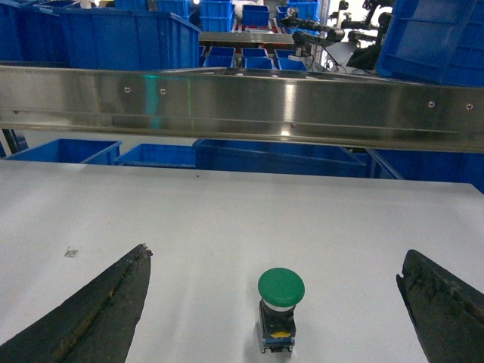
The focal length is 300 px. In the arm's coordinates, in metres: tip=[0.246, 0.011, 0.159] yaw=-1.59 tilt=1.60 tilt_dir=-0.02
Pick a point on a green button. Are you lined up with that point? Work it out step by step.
Green button: at (280, 303)
Going straight down, the gripper lands: below the image
Error right in the image ≈ 0.019 m
Error up in the image ≈ 0.085 m
Image right, in the arm's axes = (cos(yaw), sin(yaw)) = (cos(-1.59), sin(-1.59)) = (-0.019, -1.000)
Image up, in the arm's axes = (-sin(yaw), cos(yaw)) = (1.000, -0.019)
Move = error right * image right + error up * image up = 0.019 * (-0.019, -1.000) + 0.085 * (1.000, -0.019) = (0.085, -0.021) m
Goal = tip + move = (0.246, 0.011) + (0.085, -0.021) = (0.331, -0.010) m
Length of the move = sqrt(0.085^2 + (-0.021)^2) = 0.088 m
Lined up (within 0.02 m)? 0.088 >= 0.02, so no
